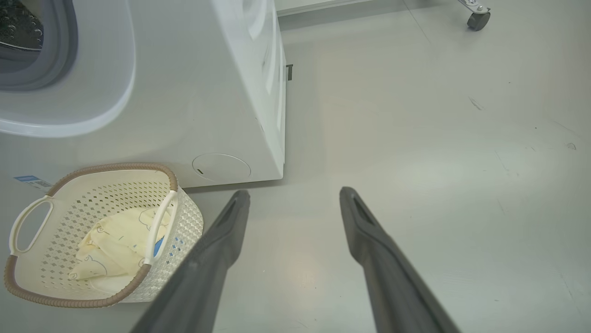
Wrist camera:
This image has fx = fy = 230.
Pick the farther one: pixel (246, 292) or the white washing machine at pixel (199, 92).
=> pixel (246, 292)
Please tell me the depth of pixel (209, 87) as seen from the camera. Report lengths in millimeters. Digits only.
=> 278
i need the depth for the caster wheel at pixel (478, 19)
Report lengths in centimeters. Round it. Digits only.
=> 65
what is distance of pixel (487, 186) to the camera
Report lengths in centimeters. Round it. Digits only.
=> 43
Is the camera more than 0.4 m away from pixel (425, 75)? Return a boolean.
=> True
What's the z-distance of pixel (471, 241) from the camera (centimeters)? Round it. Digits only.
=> 38
